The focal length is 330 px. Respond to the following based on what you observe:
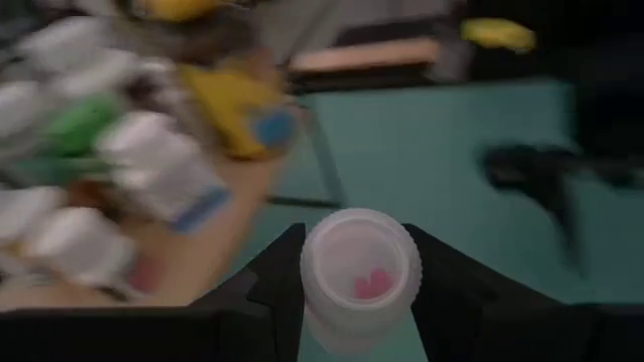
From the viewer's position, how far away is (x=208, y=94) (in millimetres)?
230

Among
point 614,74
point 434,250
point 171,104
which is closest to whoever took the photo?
point 434,250

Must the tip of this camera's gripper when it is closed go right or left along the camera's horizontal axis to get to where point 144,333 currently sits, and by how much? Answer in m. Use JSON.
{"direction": "left", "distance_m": 0.030}

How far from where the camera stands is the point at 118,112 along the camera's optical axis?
23.0 centimetres

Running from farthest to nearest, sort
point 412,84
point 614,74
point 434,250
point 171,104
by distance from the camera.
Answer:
point 412,84 → point 171,104 → point 614,74 → point 434,250

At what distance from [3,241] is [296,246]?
21.8cm

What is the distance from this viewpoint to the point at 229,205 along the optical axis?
0.833 ft

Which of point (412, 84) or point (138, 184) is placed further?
point (412, 84)

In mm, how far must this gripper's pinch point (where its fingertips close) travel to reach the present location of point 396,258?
28

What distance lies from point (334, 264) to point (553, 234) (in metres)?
0.316

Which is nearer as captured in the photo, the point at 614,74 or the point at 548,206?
the point at 614,74

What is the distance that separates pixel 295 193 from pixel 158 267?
23.9 centimetres

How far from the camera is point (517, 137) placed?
0.401 meters

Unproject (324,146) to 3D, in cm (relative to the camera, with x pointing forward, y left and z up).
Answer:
(50.2, 0.1, 5.8)

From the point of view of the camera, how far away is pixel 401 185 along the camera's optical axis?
0.405 meters

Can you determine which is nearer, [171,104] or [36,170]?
[36,170]

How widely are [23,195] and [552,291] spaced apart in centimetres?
42.0

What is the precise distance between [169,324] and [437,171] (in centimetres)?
40.1

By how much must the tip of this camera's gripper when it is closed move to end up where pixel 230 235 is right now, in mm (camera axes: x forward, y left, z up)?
(124, 78, -18)

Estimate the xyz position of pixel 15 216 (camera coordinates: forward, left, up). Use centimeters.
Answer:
(20.9, 20.0, -2.1)

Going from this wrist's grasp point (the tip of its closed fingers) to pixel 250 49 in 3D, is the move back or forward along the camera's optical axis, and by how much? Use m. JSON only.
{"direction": "forward", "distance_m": 0.120}

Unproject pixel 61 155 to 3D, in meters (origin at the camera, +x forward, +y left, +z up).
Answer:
(0.227, 0.185, 0.020)

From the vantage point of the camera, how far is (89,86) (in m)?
0.251

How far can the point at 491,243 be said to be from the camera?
1.058 ft

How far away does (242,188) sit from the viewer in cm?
26.4

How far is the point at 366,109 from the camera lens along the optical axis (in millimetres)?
533
